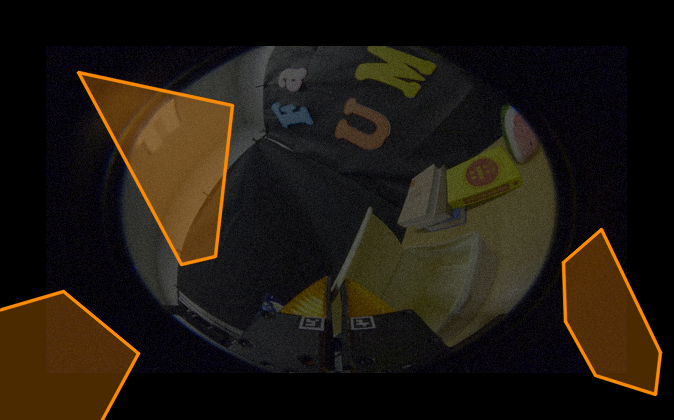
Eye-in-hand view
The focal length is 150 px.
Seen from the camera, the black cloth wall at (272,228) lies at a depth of 96 cm.
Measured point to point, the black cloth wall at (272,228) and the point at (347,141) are 84 cm apart.
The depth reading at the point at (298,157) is 107 cm.
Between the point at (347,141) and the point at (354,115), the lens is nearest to the point at (354,115).
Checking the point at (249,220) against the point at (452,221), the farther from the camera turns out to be the point at (249,220).
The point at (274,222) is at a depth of 97 cm.
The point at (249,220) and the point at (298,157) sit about 68 cm from each other.
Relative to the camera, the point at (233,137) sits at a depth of 139 cm.
